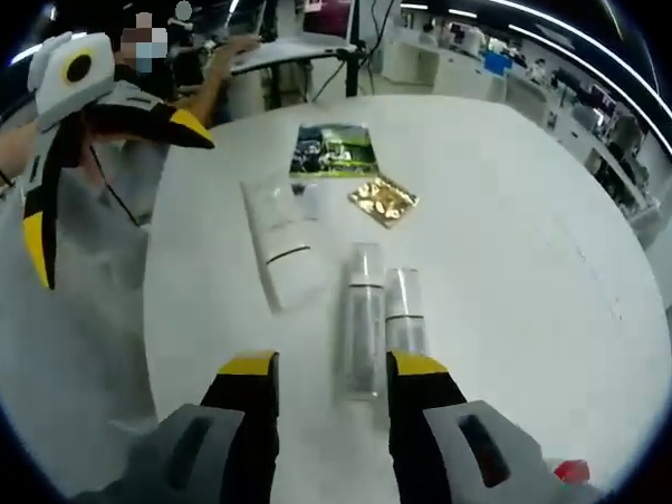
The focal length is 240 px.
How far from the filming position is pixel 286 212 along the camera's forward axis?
0.22 metres

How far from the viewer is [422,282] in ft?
0.68

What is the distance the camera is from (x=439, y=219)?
25.4 centimetres

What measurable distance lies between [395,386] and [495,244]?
0.768 ft

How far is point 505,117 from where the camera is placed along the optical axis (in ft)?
1.75

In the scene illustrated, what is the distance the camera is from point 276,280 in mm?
181

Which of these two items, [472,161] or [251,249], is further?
[472,161]

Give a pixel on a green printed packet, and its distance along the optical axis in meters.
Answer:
(335,151), 0.325 meters

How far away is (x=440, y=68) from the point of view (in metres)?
1.90

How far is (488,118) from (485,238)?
50.8 cm

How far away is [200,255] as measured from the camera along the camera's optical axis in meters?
0.22

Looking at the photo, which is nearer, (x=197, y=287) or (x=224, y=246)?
(x=197, y=287)

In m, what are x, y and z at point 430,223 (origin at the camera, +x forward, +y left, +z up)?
(0.249, -0.106, 0.032)

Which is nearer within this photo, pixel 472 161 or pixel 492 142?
pixel 472 161

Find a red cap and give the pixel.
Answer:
(572,469)

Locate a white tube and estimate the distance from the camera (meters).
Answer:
[279,243], 0.194 meters

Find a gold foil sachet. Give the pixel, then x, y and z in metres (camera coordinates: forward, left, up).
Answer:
(384, 199), at (0.269, -0.057, 0.062)

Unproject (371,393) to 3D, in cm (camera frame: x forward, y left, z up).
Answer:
(13.3, -2.3, -9.2)

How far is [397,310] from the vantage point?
0.16 m

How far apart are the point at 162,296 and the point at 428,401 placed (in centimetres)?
24.6

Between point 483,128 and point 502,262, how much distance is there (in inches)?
16.27
